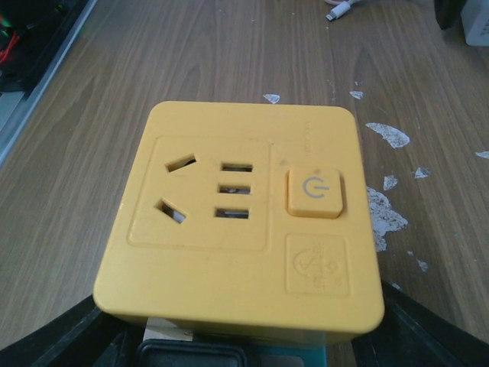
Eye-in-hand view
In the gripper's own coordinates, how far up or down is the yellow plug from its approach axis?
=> up: 3.3 cm
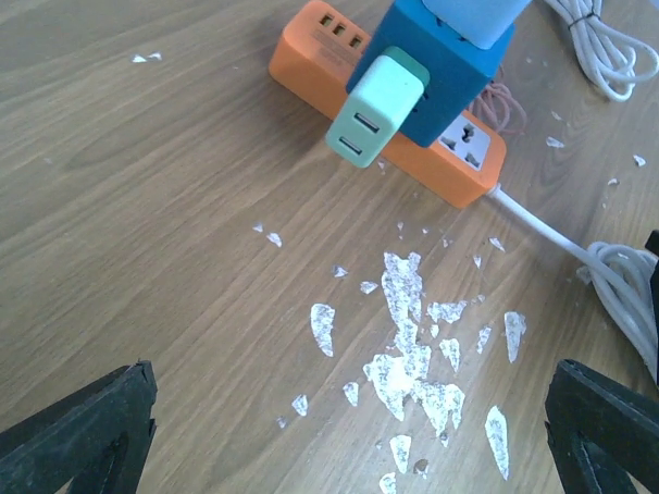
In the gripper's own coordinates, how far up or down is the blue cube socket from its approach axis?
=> up: 5.8 cm
